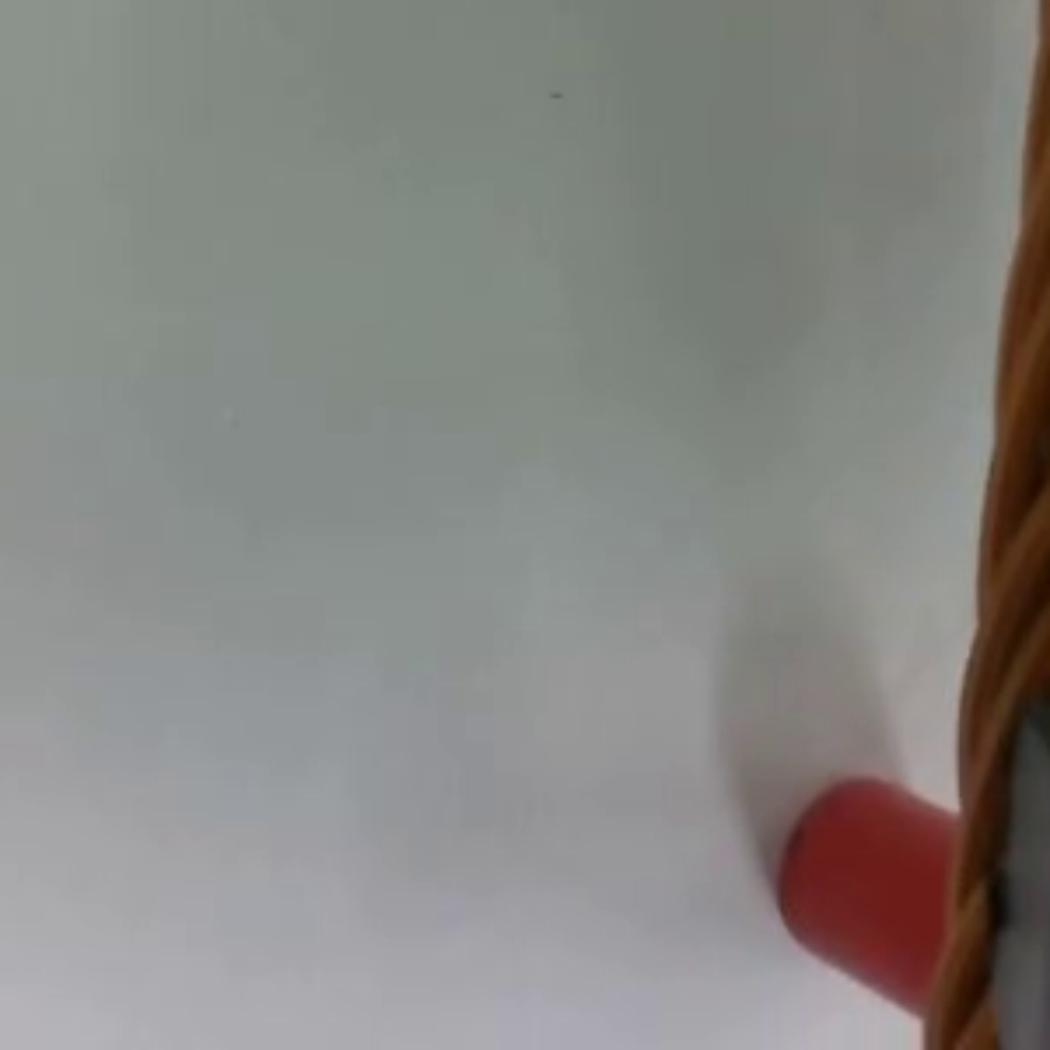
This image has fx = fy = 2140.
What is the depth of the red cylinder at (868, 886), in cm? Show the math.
Actual span: about 2.7 cm
Opposite edges: (841, 968), (901, 789)
Apparent span = sqrt((901 - 841)^2 + (968 - 789)^2) = 189 px
Distance from the camera = focal length * actual span / apparent span = 2140 * 2.7 / 189 = 30.6 cm
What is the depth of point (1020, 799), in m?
0.12
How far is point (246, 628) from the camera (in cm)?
28.1
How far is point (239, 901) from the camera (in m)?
0.28
